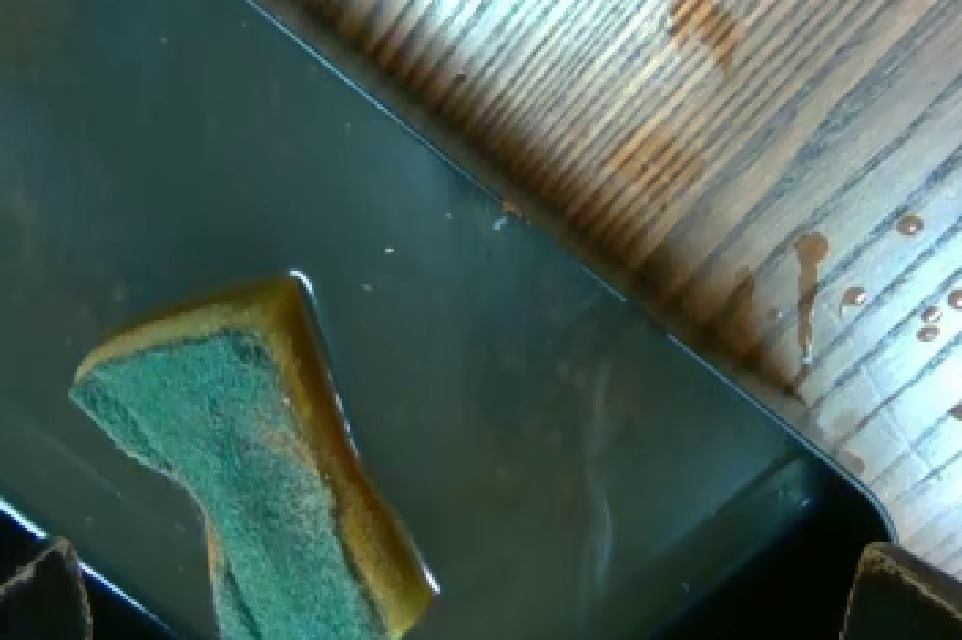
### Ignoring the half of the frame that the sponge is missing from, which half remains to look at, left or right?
left

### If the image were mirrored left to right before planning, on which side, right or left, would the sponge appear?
right

